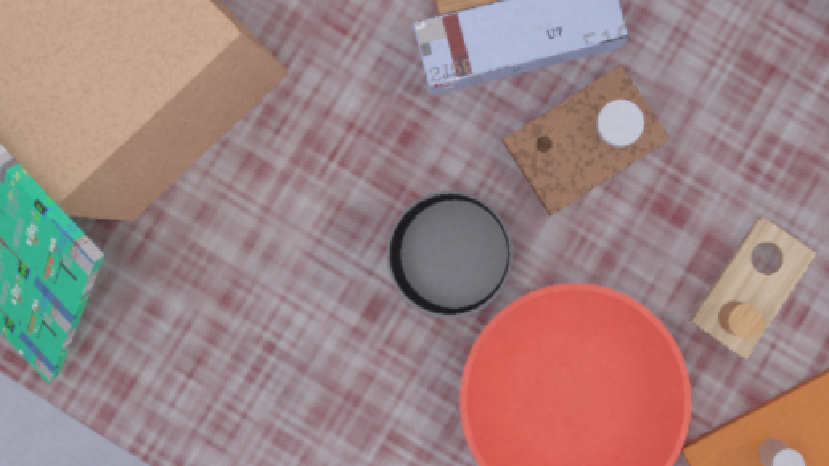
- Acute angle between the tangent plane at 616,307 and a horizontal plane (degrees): 57 degrees
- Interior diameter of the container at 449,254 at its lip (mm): 55 millimeters
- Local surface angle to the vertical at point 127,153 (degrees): 0 degrees
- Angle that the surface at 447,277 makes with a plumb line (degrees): 90 degrees
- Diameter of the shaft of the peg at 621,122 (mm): 22 millimeters
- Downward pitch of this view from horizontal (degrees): 85 degrees
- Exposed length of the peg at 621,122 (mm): 10 millimeters
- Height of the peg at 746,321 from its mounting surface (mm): 28 millimeters
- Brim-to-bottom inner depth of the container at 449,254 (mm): 46 millimeters
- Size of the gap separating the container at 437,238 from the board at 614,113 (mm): 22 millimeters
